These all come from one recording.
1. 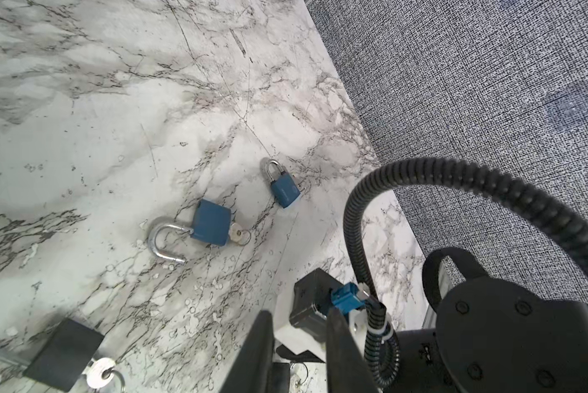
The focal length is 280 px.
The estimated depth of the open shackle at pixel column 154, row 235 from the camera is 246mm.
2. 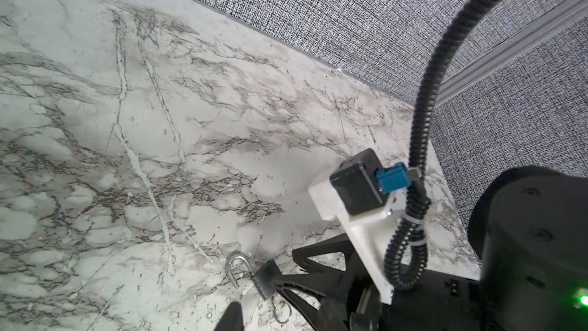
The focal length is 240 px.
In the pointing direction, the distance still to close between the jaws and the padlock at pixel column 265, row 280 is 132mm.
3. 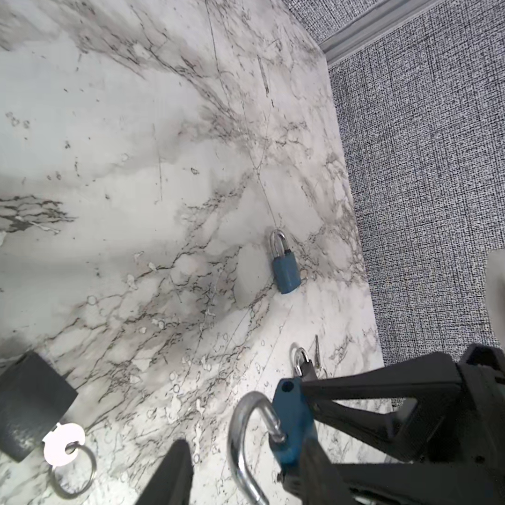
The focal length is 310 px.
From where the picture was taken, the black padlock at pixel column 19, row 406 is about 128mm away.
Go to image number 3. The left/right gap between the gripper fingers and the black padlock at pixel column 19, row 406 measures 90mm to the left.
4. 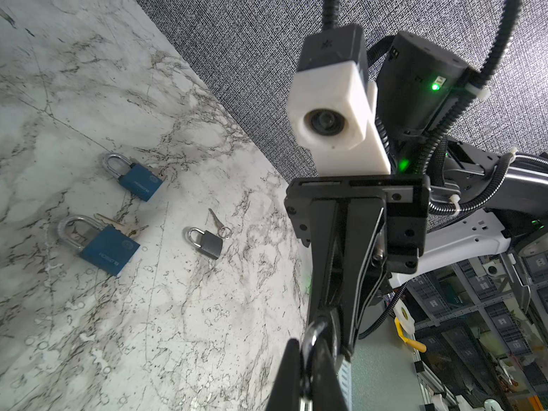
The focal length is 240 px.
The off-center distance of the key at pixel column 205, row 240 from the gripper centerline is 131mm to the left.
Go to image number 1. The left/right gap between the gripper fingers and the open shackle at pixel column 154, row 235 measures 124mm to the left.
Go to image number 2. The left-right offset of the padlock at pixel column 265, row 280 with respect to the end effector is 13mm to the left.
